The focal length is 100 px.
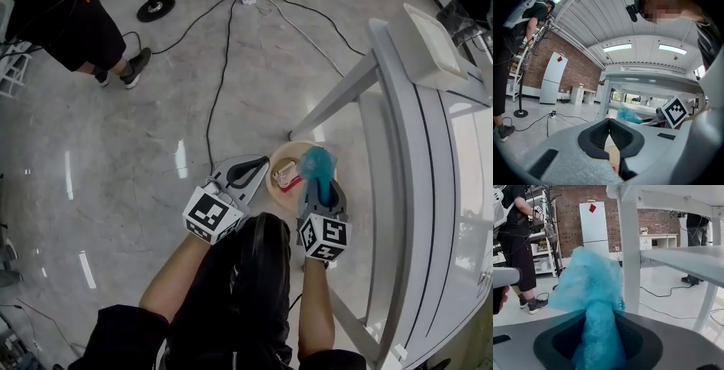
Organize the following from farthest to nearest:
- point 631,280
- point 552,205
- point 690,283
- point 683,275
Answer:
point 552,205 → point 683,275 → point 690,283 → point 631,280

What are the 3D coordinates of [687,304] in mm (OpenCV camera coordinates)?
(791, 288, 831)

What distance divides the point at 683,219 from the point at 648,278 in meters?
2.763

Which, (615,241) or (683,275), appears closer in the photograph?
(683,275)

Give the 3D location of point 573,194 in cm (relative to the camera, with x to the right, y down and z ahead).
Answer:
(-94.6, -226.5, 193.9)

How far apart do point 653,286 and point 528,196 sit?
395.3 cm

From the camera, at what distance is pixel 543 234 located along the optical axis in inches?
64.99

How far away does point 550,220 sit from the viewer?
1.108m

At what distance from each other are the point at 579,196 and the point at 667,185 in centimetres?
283.0

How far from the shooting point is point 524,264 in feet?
2.206

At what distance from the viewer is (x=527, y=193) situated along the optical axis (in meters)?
1.567

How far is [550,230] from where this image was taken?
1.100m

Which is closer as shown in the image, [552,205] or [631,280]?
[631,280]

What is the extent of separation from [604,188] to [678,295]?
2994 mm

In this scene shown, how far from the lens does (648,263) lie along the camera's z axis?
282 millimetres

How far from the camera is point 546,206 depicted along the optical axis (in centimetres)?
155.6

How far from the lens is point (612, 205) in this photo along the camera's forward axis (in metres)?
2.196

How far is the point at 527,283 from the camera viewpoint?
72.7cm

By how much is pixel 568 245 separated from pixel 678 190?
105.00 inches

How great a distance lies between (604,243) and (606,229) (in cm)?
31.3

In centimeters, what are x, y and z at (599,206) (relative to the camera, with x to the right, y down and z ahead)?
(-17.4, -145.7, 166.4)

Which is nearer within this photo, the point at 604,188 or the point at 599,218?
the point at 599,218

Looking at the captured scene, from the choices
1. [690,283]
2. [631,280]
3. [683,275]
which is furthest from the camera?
[683,275]
